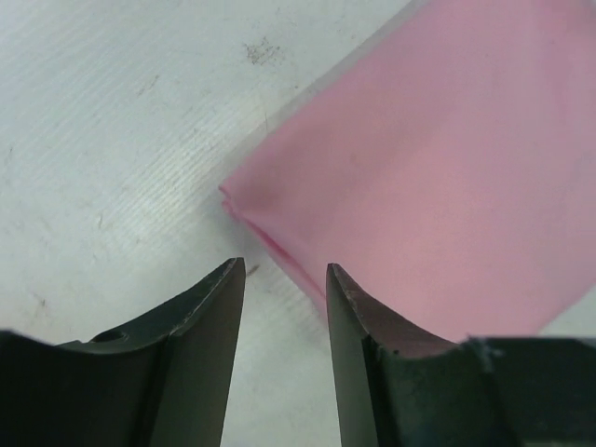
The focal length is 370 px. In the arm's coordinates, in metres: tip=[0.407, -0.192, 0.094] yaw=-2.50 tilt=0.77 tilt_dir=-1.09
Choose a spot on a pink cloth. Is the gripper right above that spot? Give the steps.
Pink cloth: pixel (435, 174)
Spot straight below the gripper: (271, 239)
Offset right in the image ≈ 0.105 m
Offset up in the image ≈ 0.040 m
Image right, in the arm's axes = (cos(yaw), sin(yaw)) = (cos(-2.50), sin(-2.50)) = (-0.801, -0.598)
Image up, in the arm's axes = (-sin(yaw), cos(yaw)) = (0.598, -0.801)
Move = offset right × image right + offset up × image up = 0.105 × (-0.801, -0.598) + 0.040 × (0.598, -0.801) = (-0.060, -0.095) m
Target = tip + move = (0.407, -0.192) + (-0.060, -0.095) = (0.347, -0.287) m
Length of the move = √((-0.060)² + (-0.095)²) = 0.112 m
Lined up (within 0.02 m)? 0.112 ≥ 0.02, so no
